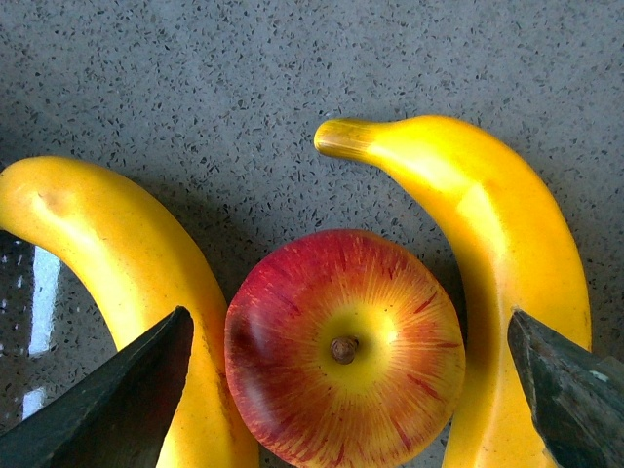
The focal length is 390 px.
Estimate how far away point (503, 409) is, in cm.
12.8
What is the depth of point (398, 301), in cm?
10.4
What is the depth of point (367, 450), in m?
0.096
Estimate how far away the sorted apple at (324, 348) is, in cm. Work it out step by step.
Physical span: about 6.6 cm
Endpoints: (225, 348), (463, 348)
Apparent span = 463 - 225 = 238 px
Depth = focal length * physical span / apparent span = 390 * 6.6 / 238 = 10.8 cm
